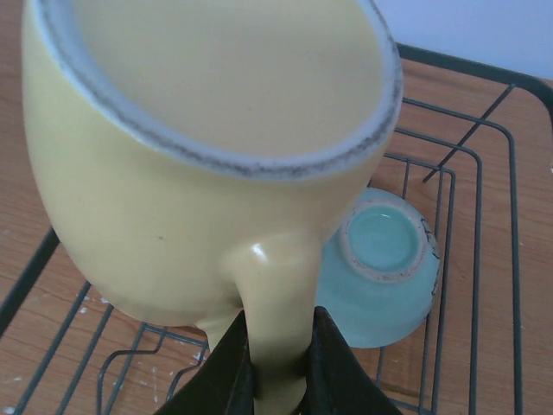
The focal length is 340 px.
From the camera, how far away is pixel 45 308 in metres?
0.25

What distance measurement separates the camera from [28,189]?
285mm

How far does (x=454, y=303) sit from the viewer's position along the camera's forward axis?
270 mm

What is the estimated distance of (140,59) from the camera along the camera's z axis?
2.53 inches

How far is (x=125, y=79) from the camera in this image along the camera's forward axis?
0.200ft

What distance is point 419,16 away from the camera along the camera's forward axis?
1.236 ft

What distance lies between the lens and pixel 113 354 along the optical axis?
0.24 m

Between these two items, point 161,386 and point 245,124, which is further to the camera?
point 161,386

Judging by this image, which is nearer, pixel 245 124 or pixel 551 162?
pixel 245 124

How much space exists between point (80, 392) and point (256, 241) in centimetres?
23.3

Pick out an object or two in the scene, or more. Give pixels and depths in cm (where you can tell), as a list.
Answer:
- pale green bowl (380, 269): 19.8 cm
- yellow mug (208, 156)

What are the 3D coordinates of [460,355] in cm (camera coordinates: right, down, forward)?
(13.9, 11.3, 25.3)

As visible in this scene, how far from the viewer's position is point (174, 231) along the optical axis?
70 millimetres

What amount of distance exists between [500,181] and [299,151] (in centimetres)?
33.4

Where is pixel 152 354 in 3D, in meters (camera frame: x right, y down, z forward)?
(-0.088, 0.105, 0.238)

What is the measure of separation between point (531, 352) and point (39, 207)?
41.0 centimetres

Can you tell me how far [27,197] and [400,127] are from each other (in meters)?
0.35

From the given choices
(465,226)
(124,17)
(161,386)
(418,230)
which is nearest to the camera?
(124,17)
